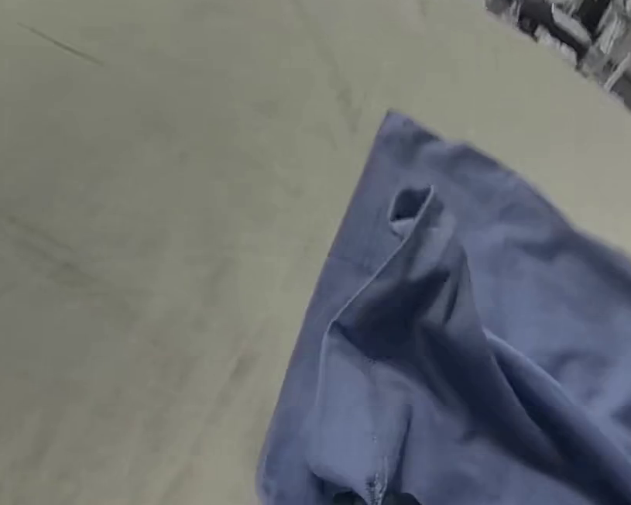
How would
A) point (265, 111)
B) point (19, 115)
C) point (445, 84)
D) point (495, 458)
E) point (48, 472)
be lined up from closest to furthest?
1. point (48, 472)
2. point (495, 458)
3. point (19, 115)
4. point (265, 111)
5. point (445, 84)

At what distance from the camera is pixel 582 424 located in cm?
16.3

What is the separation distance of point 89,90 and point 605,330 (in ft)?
1.142

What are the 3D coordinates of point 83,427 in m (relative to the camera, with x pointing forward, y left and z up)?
(0.125, 0.078, -0.054)

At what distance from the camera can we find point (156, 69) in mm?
269

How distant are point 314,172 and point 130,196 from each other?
9.8cm

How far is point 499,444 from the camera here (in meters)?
0.162

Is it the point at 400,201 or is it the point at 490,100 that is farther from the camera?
the point at 490,100

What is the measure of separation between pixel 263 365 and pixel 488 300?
123mm

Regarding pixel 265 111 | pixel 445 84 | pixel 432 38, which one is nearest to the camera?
pixel 265 111

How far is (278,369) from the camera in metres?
0.159

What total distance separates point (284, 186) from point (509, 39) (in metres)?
0.669

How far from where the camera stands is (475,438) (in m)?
0.162

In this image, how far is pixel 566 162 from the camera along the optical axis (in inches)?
15.18

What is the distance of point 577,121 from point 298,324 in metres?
0.514

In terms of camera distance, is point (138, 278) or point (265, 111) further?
point (265, 111)

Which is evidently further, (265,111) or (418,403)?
(265,111)

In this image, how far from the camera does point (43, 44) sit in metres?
0.261

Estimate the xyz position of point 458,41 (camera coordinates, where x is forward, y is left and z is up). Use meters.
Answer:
(0.528, -0.180, 0.287)

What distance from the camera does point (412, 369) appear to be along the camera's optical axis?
17.8cm

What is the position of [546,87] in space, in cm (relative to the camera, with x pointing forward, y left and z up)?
(54.7, -32.0, 24.6)

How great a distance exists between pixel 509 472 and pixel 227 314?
133 millimetres

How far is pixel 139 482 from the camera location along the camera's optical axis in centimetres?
12.0
